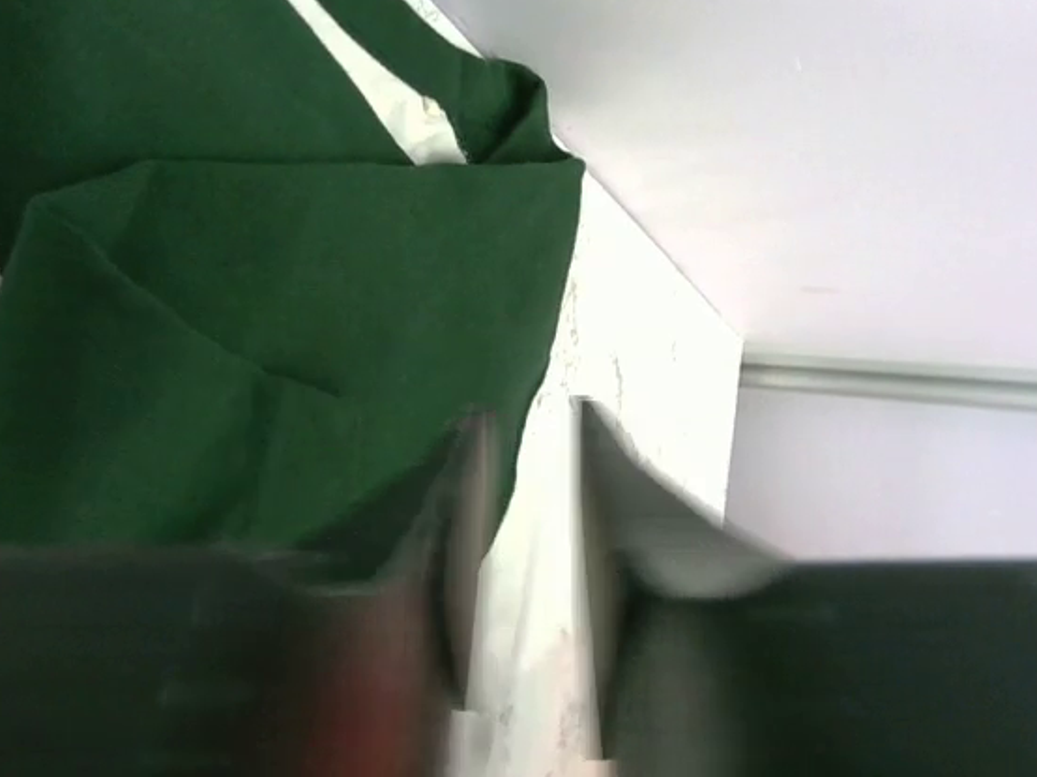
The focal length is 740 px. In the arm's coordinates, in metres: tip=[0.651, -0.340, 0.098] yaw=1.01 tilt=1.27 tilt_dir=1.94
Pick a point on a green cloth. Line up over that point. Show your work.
Green cloth: pixel (253, 309)
Spot straight below the gripper: (288, 407)
Gap right in the picture ≈ -0.011 m
Gap up in the picture ≈ 0.024 m
Picture right, in the arm's axes = (cos(yaw), sin(yaw)) = (cos(1.01), sin(1.01)) = (0.532, 0.847)
Picture up, in the arm's axes = (-sin(yaw), cos(yaw)) = (-0.847, 0.532)
Move = gap right × picture right + gap up × picture up = -0.011 × (0.532, 0.847) + 0.024 × (-0.847, 0.532) = (-0.026, 0.003) m
Target = tip + move = (0.651, -0.340) + (-0.026, 0.003) = (0.625, -0.337) m
Distance to move = √((-0.026)² + 0.003²) = 0.026 m
Already lined up (within 0.02 m)? 0.026 ≥ 0.02, so no
